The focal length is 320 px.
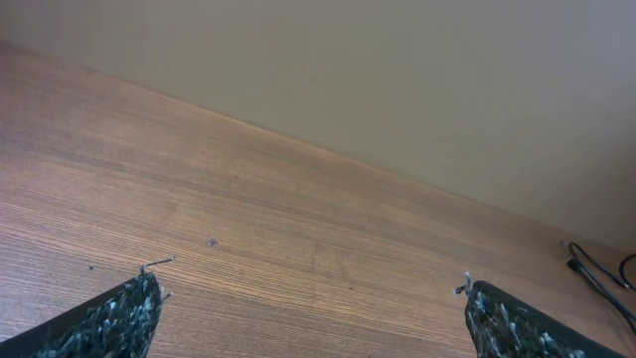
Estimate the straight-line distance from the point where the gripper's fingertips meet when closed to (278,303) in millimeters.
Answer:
221

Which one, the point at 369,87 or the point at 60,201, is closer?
the point at 60,201

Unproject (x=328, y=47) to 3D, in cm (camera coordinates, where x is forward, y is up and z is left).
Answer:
(54.5, 22.5, -1.6)

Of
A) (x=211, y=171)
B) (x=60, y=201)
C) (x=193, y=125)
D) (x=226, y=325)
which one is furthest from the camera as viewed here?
(x=193, y=125)

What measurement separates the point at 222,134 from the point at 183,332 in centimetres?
34.5

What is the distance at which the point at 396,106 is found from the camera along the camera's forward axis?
60.2cm

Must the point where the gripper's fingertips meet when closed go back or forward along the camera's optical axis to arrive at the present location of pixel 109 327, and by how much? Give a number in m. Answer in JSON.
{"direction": "back", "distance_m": 0.023}

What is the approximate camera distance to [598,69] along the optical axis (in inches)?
22.50

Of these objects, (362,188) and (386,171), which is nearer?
(362,188)

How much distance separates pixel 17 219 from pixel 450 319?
0.434 metres

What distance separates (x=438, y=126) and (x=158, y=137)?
0.491m

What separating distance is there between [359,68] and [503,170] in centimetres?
38.2

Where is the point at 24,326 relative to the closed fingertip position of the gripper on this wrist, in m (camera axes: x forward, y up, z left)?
(0.114, -0.062, 0.192)

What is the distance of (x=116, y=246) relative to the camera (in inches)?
11.17

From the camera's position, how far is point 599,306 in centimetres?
51.8

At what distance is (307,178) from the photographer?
51.2 cm

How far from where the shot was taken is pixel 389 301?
1.153ft

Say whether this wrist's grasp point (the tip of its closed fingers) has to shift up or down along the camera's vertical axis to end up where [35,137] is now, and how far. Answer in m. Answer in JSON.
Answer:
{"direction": "up", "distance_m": 0.081}

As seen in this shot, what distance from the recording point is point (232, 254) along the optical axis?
0.325m

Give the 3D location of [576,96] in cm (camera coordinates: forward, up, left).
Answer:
(59.7, 15.6, -48.3)

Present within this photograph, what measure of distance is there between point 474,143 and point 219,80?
0.505 meters

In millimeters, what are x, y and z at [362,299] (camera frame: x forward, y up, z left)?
(339, -126, -46)

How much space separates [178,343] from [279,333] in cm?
8.0

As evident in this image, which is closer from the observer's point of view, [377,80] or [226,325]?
[226,325]

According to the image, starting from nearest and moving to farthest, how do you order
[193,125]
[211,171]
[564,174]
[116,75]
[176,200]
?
[176,200] → [211,171] → [193,125] → [116,75] → [564,174]

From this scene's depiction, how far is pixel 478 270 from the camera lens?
471 millimetres

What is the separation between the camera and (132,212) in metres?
0.322
